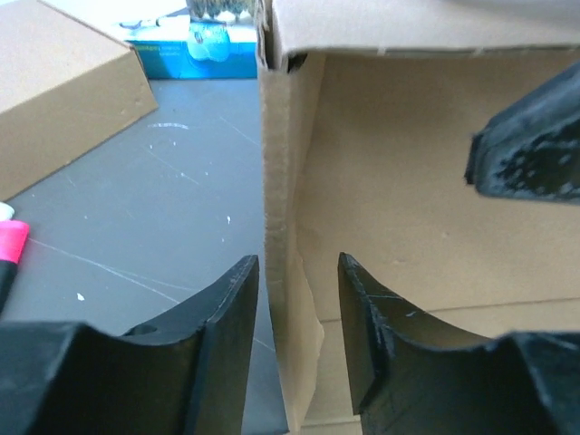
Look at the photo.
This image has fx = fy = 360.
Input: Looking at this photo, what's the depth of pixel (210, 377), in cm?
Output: 7.3 centimeters
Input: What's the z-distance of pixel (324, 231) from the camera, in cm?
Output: 19.0 centimeters
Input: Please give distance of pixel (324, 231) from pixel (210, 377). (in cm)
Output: 12.5 centimeters
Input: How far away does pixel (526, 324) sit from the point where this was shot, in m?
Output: 0.219 meters
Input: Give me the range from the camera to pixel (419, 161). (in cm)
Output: 17.3 centimeters
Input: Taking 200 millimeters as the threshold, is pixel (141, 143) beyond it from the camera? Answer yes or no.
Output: Yes
